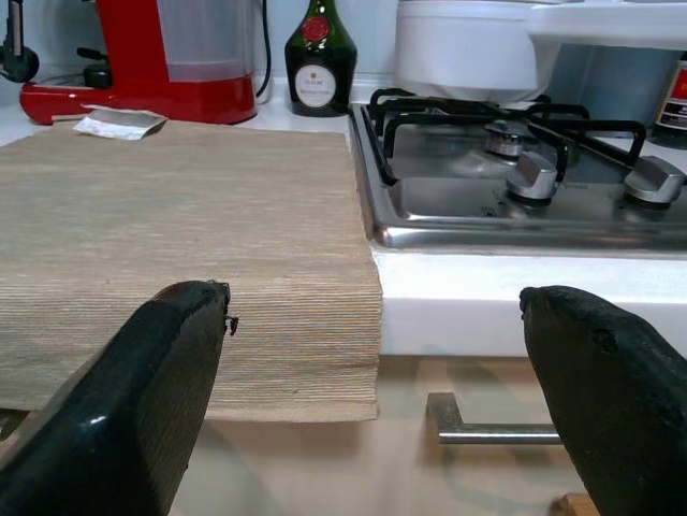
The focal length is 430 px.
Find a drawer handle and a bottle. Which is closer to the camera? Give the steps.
Drawer handle: pixel (454, 430), depth ~ 24.0 cm
Bottle: pixel (320, 51), depth ~ 56.9 cm
Compare the depths: 24.0 < 56.9
Closer: drawer handle
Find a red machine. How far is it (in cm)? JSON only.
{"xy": [177, 59], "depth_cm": 47.7}
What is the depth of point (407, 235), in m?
0.249
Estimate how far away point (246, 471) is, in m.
0.284
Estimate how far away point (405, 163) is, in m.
0.368
